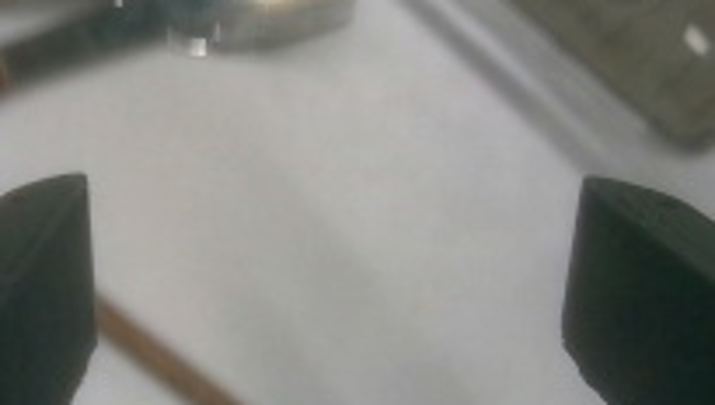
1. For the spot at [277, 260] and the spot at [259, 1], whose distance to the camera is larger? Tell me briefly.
Farther: the spot at [259, 1]
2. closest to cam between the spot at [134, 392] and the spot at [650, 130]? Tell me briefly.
It's the spot at [134, 392].
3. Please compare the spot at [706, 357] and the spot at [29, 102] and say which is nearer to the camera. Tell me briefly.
The spot at [706, 357] is the nearer one.
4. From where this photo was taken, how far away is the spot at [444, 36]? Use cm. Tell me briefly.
Roughly 22 cm from the viewpoint.
